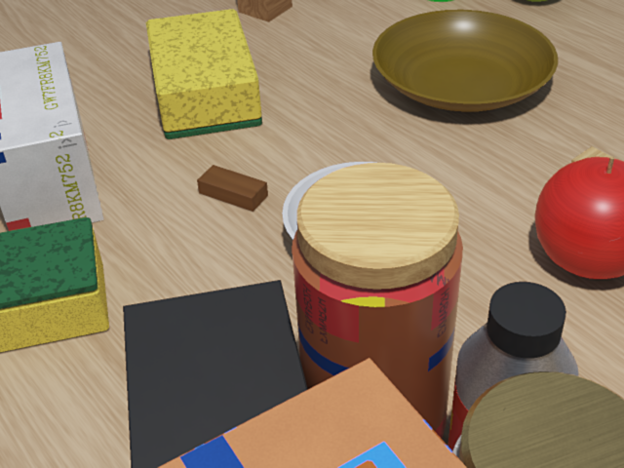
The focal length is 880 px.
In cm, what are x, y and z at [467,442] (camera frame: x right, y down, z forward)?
(4.7, 6.3, 26.8)

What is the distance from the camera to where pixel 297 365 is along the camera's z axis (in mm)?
404

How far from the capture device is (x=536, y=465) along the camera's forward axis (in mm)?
260

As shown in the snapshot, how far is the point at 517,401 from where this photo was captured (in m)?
0.278

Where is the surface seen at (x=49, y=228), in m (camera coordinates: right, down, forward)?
(-0.152, -0.003, 0.517)

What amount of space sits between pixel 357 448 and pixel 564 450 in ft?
0.225

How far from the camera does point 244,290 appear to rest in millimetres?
441

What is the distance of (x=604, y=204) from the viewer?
1.572 feet

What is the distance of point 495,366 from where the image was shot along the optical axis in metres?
0.353

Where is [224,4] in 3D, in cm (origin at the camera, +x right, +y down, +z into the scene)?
(-7.9, -20.8, 80.3)

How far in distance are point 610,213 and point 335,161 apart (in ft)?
0.683

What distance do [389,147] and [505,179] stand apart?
0.284ft

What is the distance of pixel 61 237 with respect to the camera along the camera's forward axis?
51.1 cm

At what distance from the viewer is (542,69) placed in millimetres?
667

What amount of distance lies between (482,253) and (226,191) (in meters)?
0.170

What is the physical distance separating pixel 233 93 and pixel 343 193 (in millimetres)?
286

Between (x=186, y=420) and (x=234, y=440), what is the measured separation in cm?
14.7

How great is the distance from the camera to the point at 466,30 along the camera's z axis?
0.721 m
